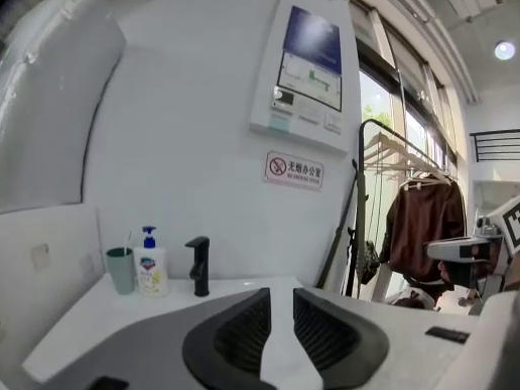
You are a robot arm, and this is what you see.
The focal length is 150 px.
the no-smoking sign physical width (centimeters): 11.4
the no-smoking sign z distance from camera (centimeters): 57.9
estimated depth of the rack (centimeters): 59.0
